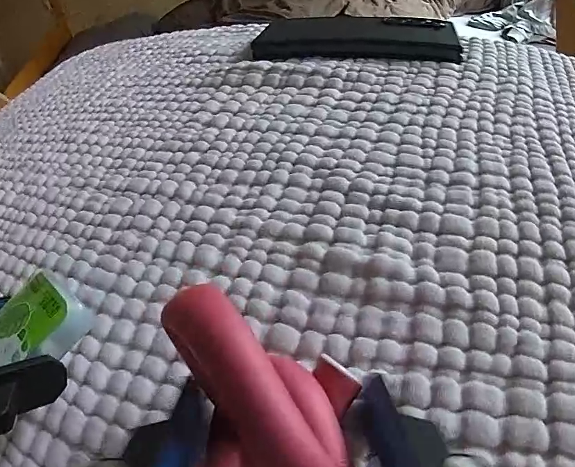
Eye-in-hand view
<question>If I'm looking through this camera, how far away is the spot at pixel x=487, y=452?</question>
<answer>10.3 cm.</answer>
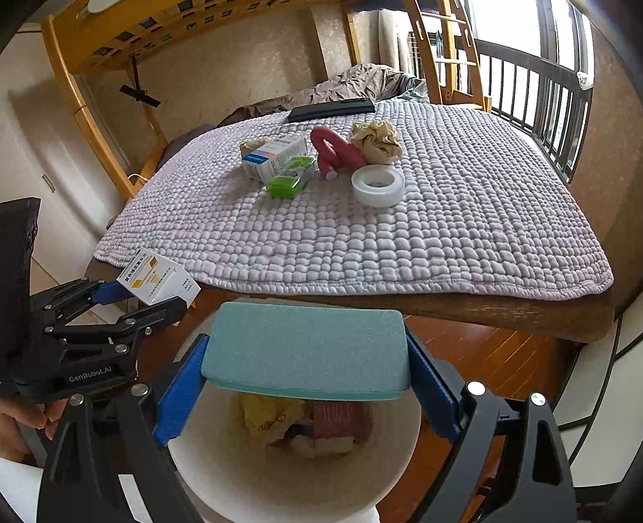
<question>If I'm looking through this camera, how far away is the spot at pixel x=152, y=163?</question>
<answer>134.4 cm.</answer>
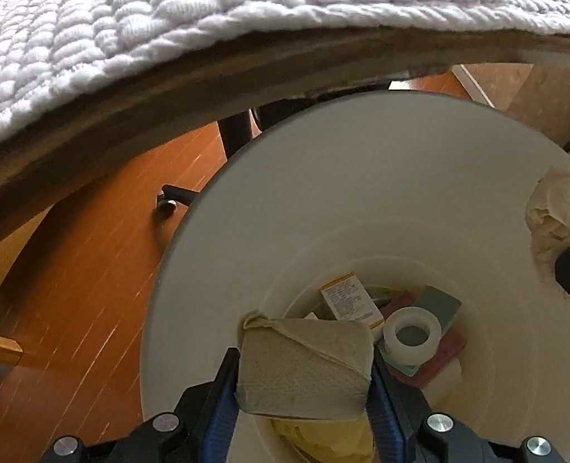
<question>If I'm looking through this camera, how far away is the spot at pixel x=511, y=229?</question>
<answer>17.5 cm.</answer>
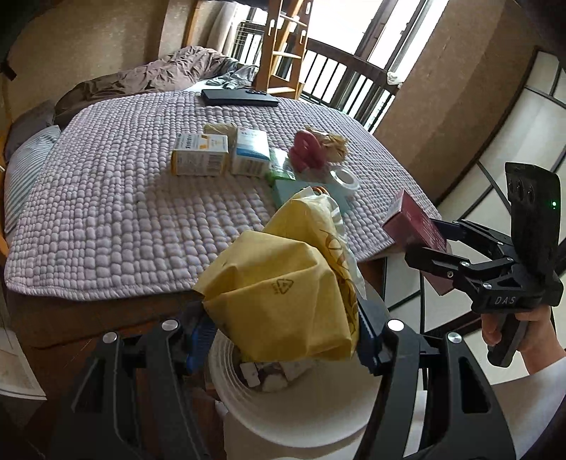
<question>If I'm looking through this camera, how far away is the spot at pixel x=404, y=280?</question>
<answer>102.2 cm.</answer>
